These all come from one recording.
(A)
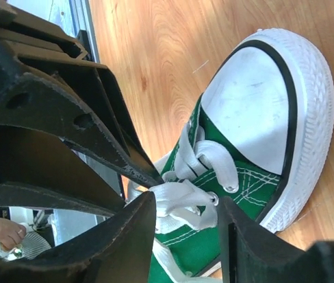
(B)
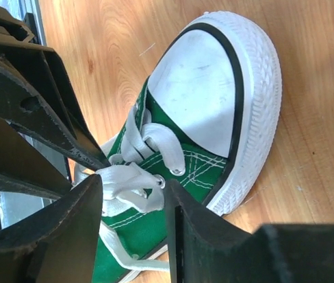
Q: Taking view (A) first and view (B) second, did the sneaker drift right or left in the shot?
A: left
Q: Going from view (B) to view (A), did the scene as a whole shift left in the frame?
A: no
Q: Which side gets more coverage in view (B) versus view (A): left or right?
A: right
